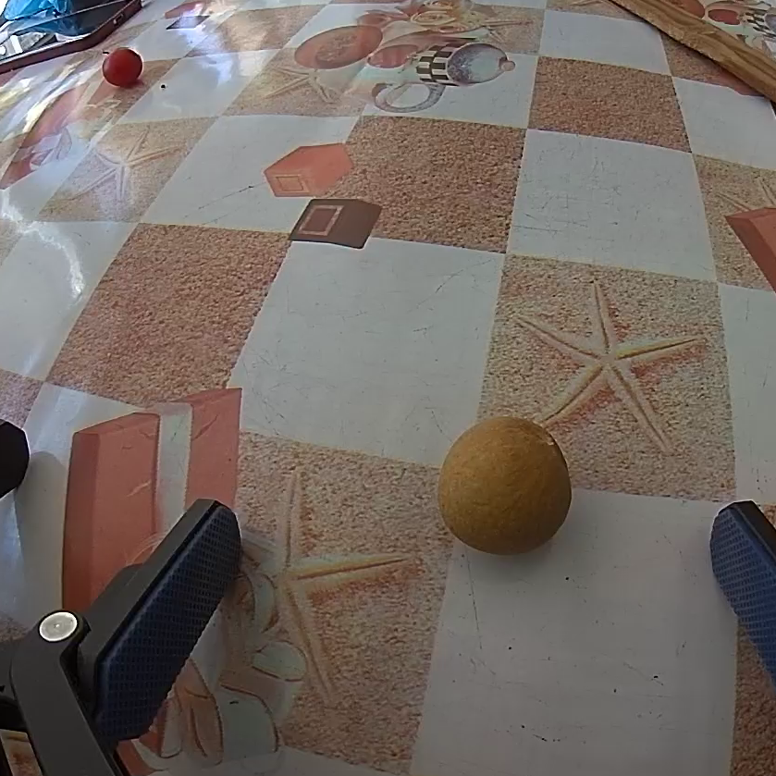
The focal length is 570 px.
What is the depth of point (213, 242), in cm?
16.4
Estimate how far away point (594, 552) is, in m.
0.111
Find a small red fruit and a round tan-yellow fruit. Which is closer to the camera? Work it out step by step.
Small red fruit: at (121, 66), depth ≈ 22.7 cm
Round tan-yellow fruit: at (501, 484), depth ≈ 9.7 cm
Compare the depths: 9.7 < 22.7
Closer: round tan-yellow fruit
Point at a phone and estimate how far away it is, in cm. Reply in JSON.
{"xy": [33, 41], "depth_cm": 30.7}
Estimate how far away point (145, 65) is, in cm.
25.3
